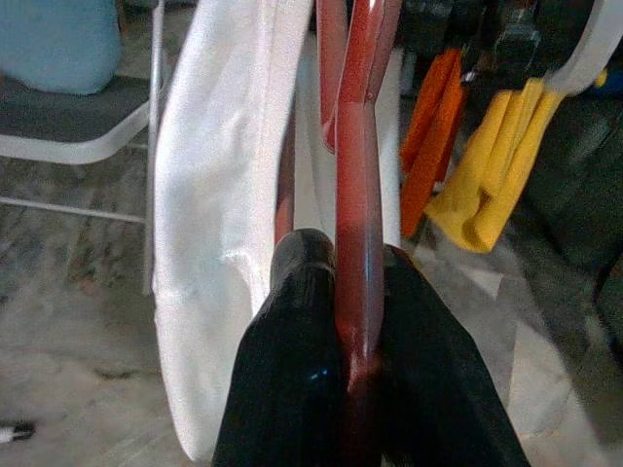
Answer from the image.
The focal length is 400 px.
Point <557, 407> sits 86.3 centimeters from the camera.
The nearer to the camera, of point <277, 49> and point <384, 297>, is point <384, 297>.
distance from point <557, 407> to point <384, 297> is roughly 102.0 centimeters
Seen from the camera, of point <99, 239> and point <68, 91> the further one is point <99, 239>.
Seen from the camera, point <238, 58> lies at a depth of 14.0 centimeters.
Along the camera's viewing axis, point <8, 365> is 80.9 centimeters out.
